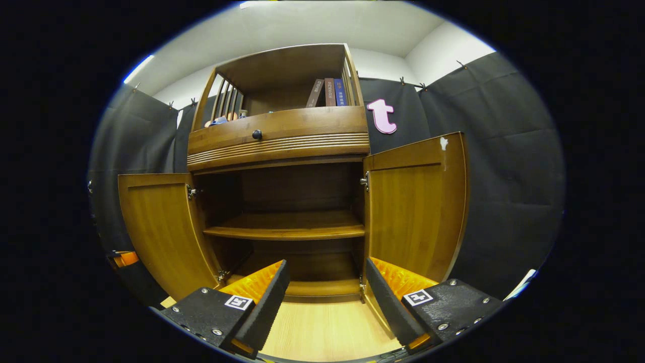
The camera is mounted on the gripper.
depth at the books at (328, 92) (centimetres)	63.4
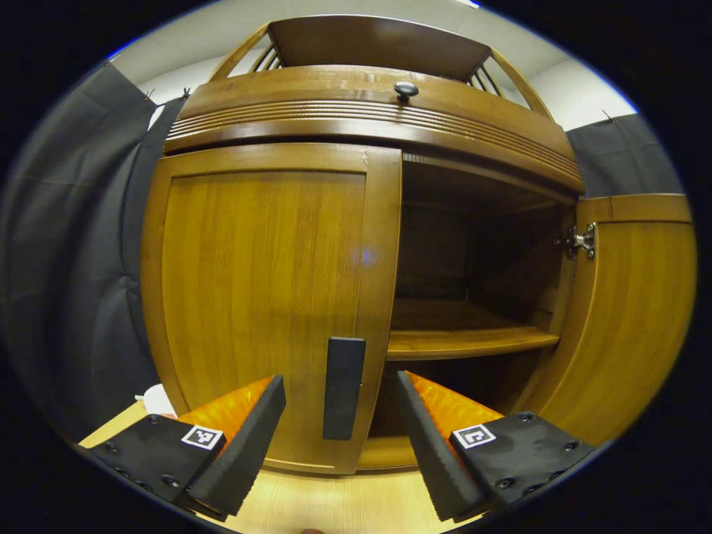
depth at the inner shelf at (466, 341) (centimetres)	25.2
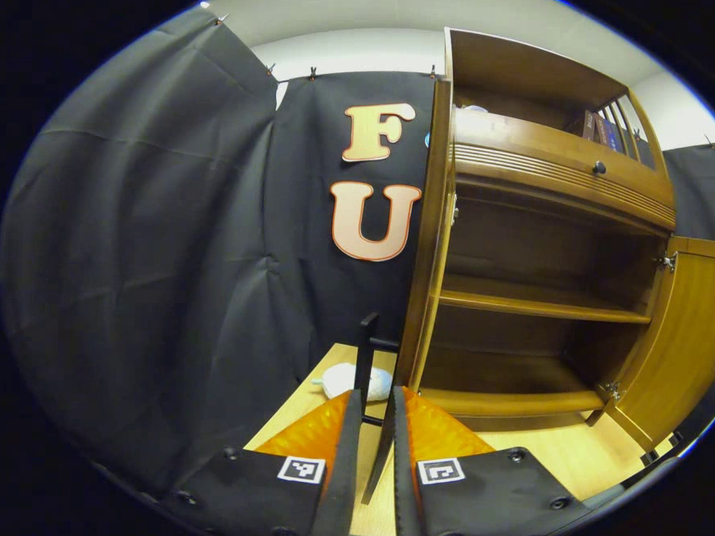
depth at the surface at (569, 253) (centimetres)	58.2
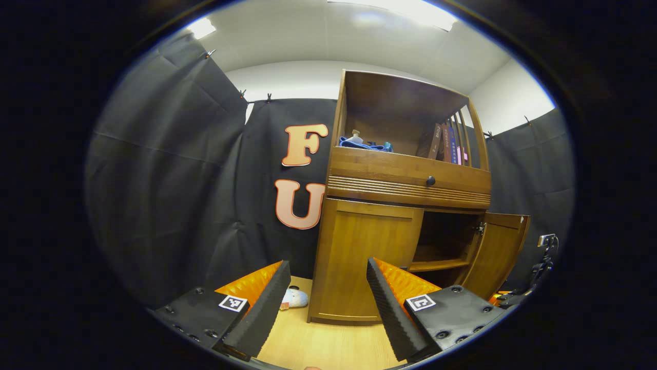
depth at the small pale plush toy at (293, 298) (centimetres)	55.5
